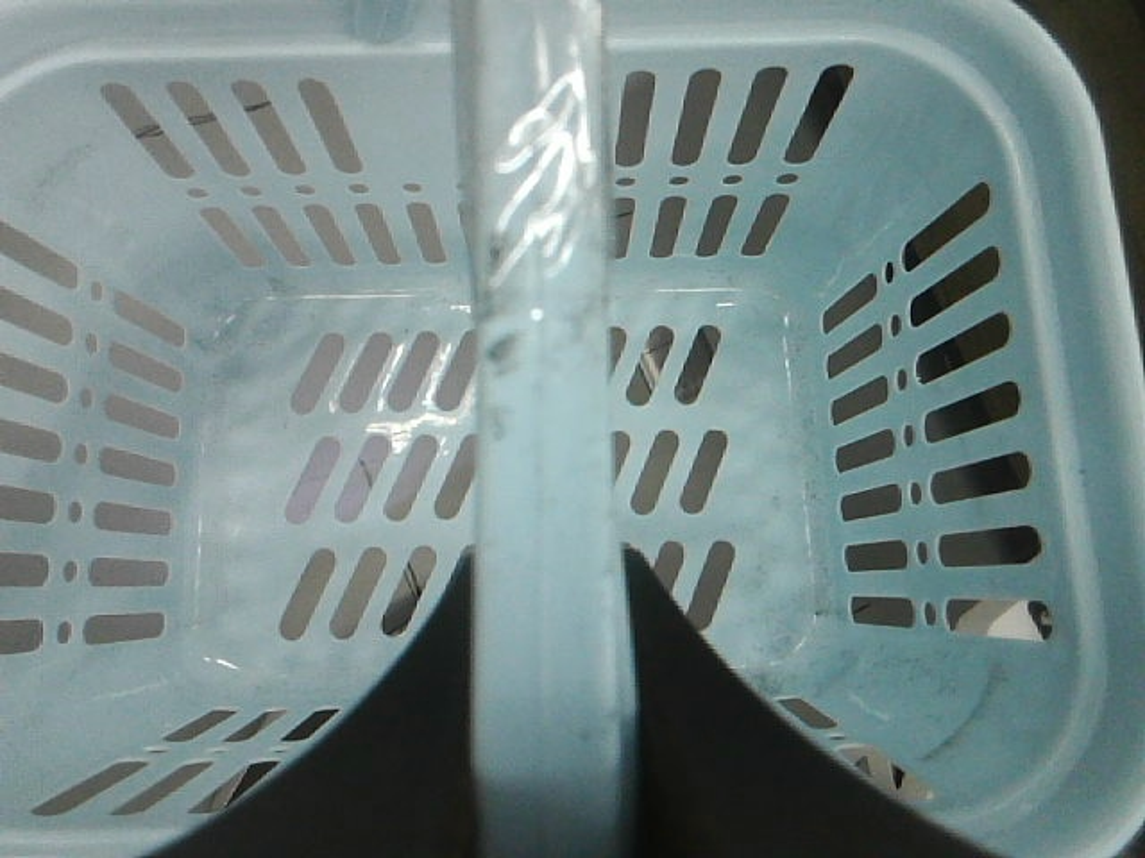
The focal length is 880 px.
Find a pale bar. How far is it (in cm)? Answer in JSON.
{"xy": [546, 538], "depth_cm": 8.4}
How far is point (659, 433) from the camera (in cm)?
33.7
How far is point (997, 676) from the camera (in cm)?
20.6
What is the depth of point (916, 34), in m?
0.209
